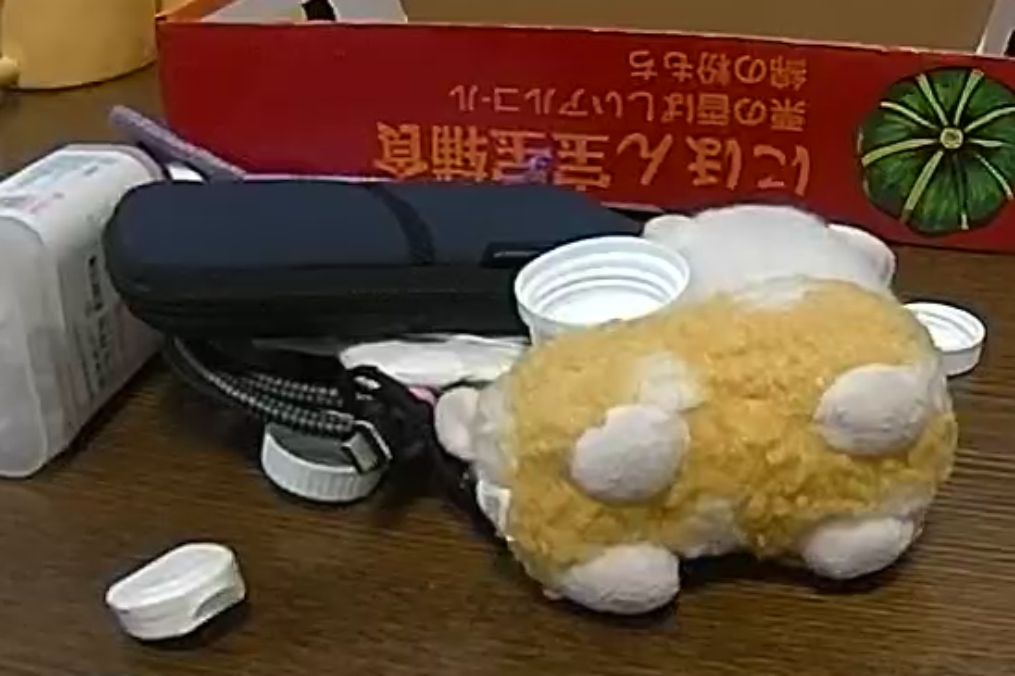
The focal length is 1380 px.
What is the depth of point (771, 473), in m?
0.274
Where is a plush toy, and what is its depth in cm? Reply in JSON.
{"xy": [775, 413], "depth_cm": 27.4}
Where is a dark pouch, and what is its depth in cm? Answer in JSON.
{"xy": [260, 254], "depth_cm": 31.5}
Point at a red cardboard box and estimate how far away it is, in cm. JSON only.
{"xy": [888, 87], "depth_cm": 43.7}
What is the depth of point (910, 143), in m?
0.445
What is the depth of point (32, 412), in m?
0.322
